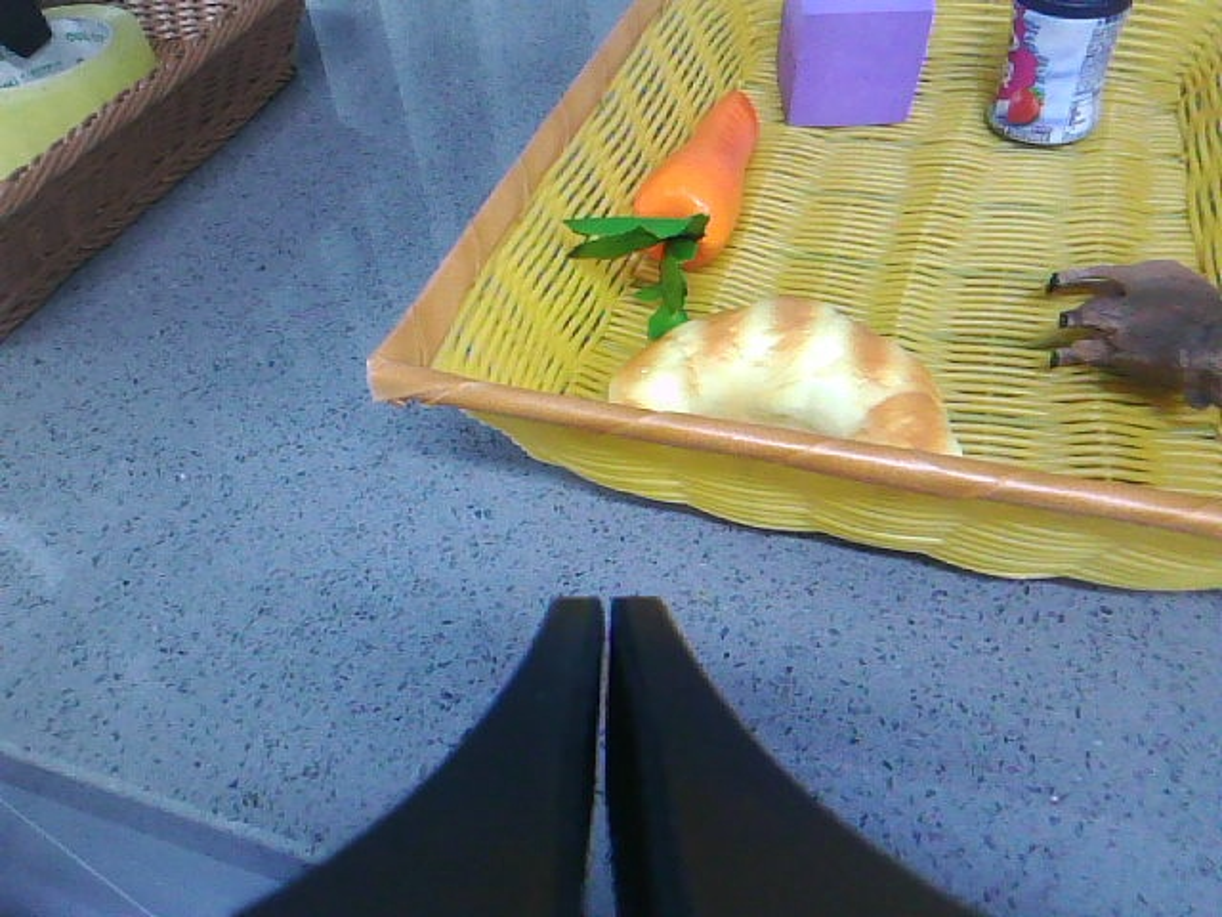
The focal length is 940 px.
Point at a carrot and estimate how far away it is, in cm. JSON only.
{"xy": [701, 176], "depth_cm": 37.5}
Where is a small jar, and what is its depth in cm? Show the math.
Position in the image: (1045, 106)
Opposite edges: (1009, 55), (1104, 78)
Apparent span = sqrt((1104 - 1009)^2 + (78 - 55)^2) = 98 px
True span: about 4.2 cm
Depth = focal length * true span / apparent span = 940 * 4.2 / 98 = 40.3 cm
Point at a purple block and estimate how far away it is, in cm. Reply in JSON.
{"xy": [850, 56], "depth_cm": 43.2}
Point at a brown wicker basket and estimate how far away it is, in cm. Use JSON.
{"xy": [222, 48], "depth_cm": 46.5}
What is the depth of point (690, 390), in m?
0.300
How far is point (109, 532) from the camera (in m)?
0.333
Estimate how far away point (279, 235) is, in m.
0.450
